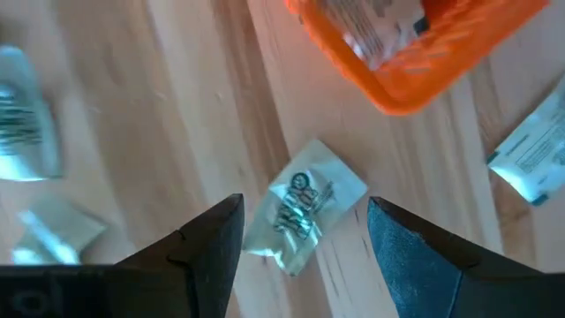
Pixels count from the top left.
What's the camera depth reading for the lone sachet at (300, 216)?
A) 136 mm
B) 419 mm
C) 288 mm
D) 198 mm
A

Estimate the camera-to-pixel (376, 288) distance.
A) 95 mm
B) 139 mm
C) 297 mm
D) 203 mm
B

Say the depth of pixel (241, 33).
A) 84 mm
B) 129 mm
B

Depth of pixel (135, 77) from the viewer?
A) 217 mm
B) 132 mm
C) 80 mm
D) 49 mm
B

